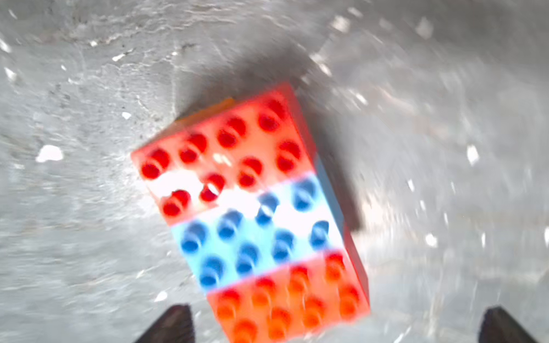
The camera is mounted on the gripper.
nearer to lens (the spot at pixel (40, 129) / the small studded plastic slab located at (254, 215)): the small studded plastic slab located at (254, 215)
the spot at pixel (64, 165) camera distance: 209 millimetres
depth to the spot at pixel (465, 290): 194 millimetres
